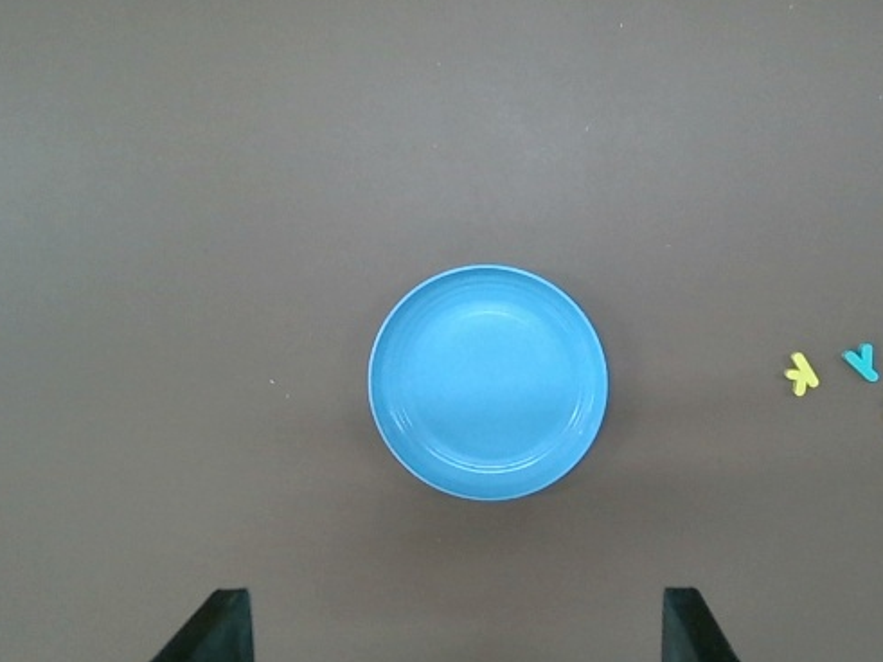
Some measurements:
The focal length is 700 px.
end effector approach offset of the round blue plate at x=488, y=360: 43.0 cm
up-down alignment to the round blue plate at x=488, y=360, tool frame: up by 0.8 cm
